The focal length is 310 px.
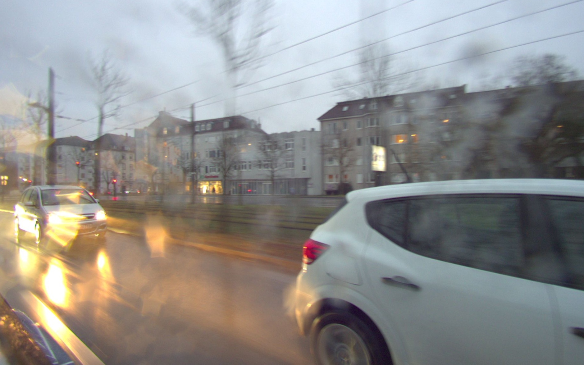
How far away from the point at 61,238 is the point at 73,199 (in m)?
1.13

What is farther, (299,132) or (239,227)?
(299,132)

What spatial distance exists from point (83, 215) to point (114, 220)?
3.87 metres

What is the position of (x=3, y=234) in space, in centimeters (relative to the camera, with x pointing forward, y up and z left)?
(1028, -171, 969)

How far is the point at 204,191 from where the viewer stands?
6987 centimetres

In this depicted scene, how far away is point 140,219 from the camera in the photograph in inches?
549

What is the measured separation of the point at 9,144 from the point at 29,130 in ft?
26.9

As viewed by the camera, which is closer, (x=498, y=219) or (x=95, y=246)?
(x=498, y=219)

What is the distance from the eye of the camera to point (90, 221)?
9561 mm

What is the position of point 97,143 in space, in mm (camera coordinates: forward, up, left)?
(14280, 1760, 9066)

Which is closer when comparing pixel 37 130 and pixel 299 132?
pixel 37 130

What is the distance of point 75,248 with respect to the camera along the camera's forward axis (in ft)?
30.3

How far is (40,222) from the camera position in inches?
345

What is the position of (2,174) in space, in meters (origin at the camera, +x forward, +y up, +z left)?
(26.37, 0.66, 24.94)

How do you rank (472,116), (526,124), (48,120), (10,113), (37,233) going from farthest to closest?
1. (472,116)
2. (526,124)
3. (10,113)
4. (48,120)
5. (37,233)

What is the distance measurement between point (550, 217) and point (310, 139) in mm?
52450

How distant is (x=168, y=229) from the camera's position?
945cm

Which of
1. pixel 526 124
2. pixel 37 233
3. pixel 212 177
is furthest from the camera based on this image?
pixel 212 177

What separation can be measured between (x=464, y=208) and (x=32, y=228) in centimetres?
1101

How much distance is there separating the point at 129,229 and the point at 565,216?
1065cm

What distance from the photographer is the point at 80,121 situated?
19.4 meters

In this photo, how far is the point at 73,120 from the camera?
1919 centimetres

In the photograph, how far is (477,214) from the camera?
5.90 ft
